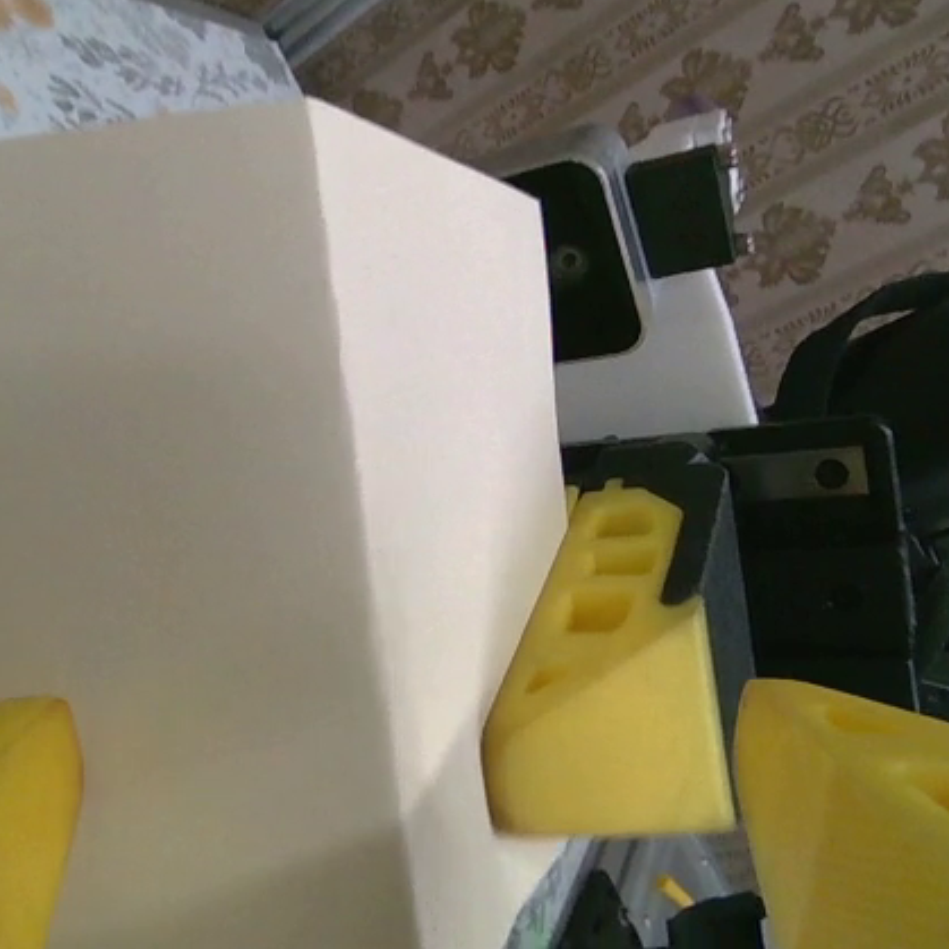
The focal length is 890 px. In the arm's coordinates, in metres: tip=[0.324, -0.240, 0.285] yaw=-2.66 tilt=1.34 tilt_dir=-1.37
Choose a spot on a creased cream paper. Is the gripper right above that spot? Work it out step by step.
Creased cream paper: pixel (60, 454)
Spot straight below the gripper: (400, 731)
Gap right in the picture ~ -0.041 m
Gap up in the picture ~ 0.016 m
Picture right, in the arm's axes = (cos(yaw), sin(yaw)) = (cos(-2.66), sin(-2.66)) = (-0.886, -0.463)
Picture up, in the arm's axes = (-sin(yaw), cos(yaw)) = (0.463, -0.886)
Move = gap right * picture right + gap up * picture up = -0.041 * (-0.886, -0.463) + 0.016 * (0.463, -0.886) = (0.044, 0.005) m
Goal = tip + move = (0.324, -0.240) + (0.044, 0.005) = (0.368, -0.235) m
Distance to move = sqrt(0.044**2 + 0.005**2) = 0.044 m
Lined up (within 0.02 m)? 0.044 >= 0.02, so no
